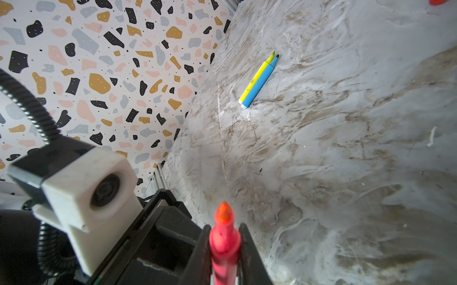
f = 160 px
lateral and vertical fingertip move to the yellow pen at (257, 77) ... Right 0.07 m and up 0.05 m
the yellow pen at (257, 77) forward distance from tips along the gripper's pointing direction ... 0.30 m
